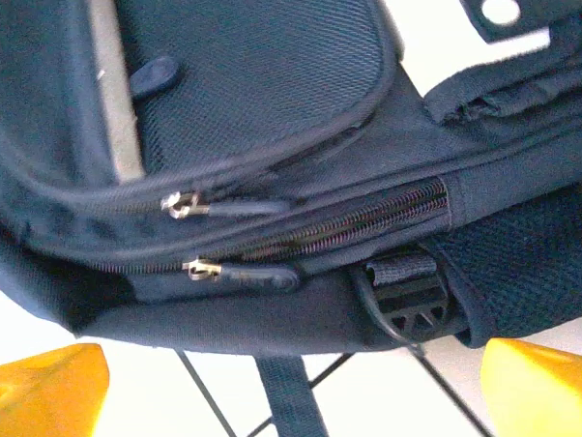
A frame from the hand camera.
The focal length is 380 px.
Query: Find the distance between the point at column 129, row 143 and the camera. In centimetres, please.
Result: 13.7 cm.
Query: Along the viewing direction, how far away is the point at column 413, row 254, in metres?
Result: 0.160 m.
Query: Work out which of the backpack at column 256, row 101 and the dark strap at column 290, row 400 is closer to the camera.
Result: The backpack.
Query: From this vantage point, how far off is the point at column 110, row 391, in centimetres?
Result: 20.4 cm.
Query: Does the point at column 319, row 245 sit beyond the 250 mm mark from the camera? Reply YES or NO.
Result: NO.
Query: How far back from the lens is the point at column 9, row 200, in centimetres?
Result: 14.3 cm.
